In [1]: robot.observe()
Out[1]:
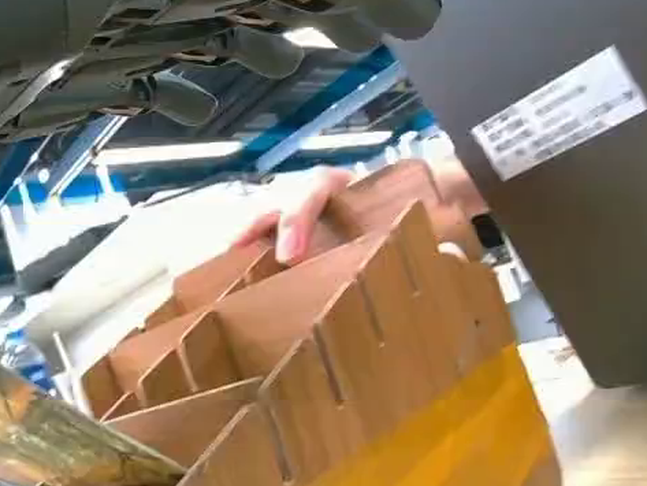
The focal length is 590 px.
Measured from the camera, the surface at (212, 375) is 24.6 cm away.
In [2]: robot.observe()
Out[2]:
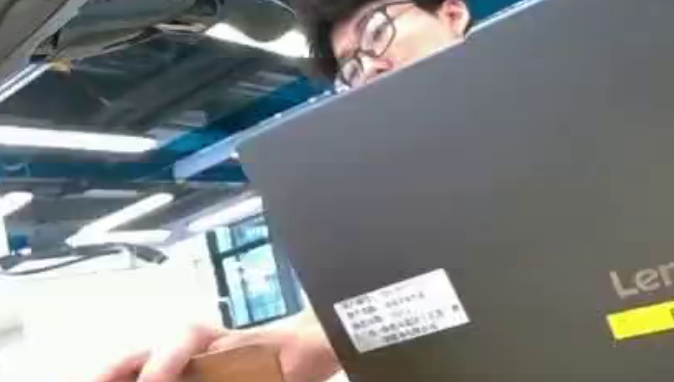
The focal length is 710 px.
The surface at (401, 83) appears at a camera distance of 30.1 cm.
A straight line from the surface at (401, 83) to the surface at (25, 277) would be 42.6 cm long.
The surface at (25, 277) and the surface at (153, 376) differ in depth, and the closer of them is the surface at (153, 376).
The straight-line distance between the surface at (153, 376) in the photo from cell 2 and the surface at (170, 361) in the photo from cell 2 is 1.0 cm.
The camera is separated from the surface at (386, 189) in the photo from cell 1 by 24.4 cm.
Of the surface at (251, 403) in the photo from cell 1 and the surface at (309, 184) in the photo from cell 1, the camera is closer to the surface at (251, 403) in the photo from cell 1.
